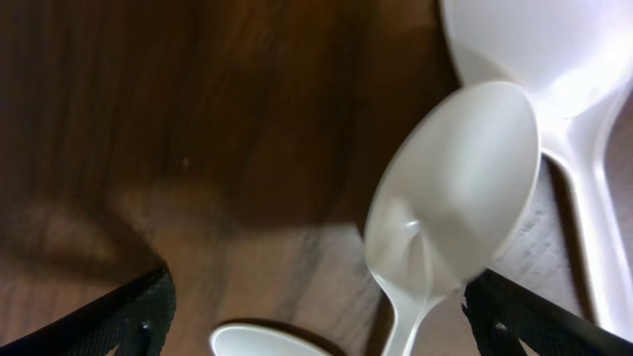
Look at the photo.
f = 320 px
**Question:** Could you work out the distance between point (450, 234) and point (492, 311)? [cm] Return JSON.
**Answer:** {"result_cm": 2.1}

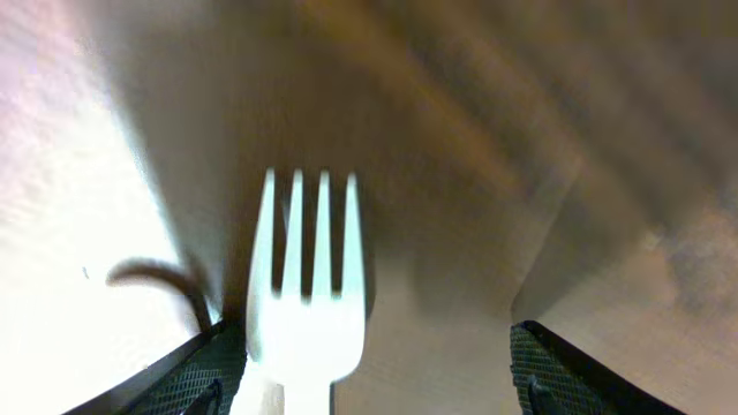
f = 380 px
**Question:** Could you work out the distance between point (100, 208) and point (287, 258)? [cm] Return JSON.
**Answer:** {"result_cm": 3.9}

